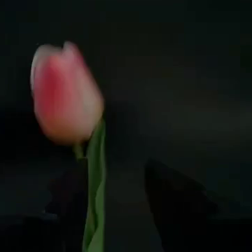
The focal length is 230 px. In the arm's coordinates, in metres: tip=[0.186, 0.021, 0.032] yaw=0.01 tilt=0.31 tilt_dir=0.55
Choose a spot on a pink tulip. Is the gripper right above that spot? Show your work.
Pink tulip: pixel (65, 94)
Spot straight below the gripper: (96, 148)
Error right in the image ≈ -0.021 m
Error up in the image ≈ 0.035 m
Image right, in the arm's axes = (cos(yaw), sin(yaw)) = (cos(0.01), sin(0.01)) = (1.000, 0.010)
Image up, in the arm's axes = (-sin(yaw), cos(yaw)) = (-0.010, 1.000)
Move = error right · image right + error up · image up = -0.021 · (1.000, 0.010) + 0.035 · (-0.010, 1.000) = (-0.021, 0.035) m
New position = tip + move = (0.186, 0.021) + (-0.021, 0.035) = (0.165, 0.056) m
Length of the move = √((-0.021)² + 0.035²) = 0.041 m
Lined up (within 0.02 m)? 0.041 ≥ 0.02, so no
